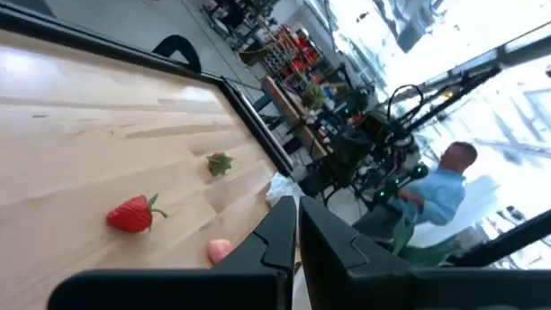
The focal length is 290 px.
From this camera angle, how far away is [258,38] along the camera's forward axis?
4845 millimetres

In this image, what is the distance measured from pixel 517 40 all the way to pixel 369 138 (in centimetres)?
360.2

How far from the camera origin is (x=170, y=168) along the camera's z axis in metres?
0.38

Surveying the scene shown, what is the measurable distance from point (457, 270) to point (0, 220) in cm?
25.8

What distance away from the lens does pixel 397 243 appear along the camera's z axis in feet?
2.01

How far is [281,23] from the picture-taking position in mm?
4684

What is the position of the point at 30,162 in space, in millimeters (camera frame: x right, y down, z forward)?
(-197, 6, 231)

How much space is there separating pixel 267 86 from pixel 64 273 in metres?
1.67

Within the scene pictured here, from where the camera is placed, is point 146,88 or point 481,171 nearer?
point 146,88

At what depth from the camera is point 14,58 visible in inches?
11.09

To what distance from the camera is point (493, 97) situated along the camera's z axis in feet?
11.86

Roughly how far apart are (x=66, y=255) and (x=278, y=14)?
16.506ft

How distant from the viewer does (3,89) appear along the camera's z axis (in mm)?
251

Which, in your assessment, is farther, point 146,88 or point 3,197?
point 146,88

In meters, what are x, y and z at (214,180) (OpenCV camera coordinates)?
(-0.095, 0.040, 0.457)

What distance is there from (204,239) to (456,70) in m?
4.43

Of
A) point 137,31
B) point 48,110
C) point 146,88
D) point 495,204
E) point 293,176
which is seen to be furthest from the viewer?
point 495,204

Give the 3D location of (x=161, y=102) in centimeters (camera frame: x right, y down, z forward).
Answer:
(-18.4, -8.5, 47.1)

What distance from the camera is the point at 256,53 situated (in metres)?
4.92

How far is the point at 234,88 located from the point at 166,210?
562mm

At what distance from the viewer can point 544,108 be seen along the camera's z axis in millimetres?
3212

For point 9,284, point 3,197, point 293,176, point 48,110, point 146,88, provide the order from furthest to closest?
point 293,176 → point 146,88 → point 48,110 → point 3,197 → point 9,284

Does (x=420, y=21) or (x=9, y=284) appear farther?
(x=420, y=21)
